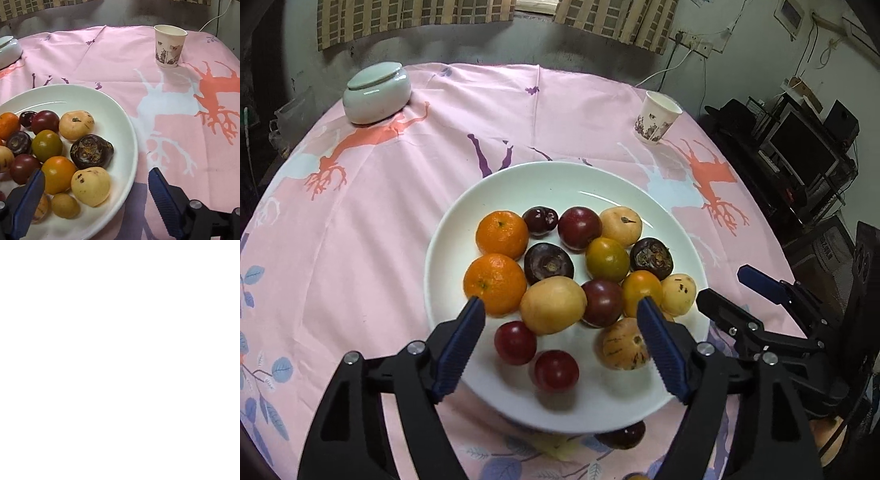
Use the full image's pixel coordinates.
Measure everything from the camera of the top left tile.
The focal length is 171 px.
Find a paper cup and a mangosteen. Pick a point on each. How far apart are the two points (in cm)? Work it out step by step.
Paper cup: pixel (169, 47), depth ≈ 29.6 cm
Mangosteen: pixel (91, 152), depth ≈ 18.3 cm
Difference across the image ≈ 24.2 cm
Depth difference = 29.6 - 18.3 = 11.3 cm
Total distance = sqrt(difference across the image^2 + depth difference^2) = sqrt(24.2^2 + 11.3^2) = 26.7 cm
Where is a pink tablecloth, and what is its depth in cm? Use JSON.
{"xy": [224, 167], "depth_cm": 16.4}
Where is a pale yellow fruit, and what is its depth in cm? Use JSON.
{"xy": [91, 186], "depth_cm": 14.6}
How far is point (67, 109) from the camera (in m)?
0.264
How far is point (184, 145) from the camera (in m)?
0.201
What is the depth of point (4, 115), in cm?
23.2
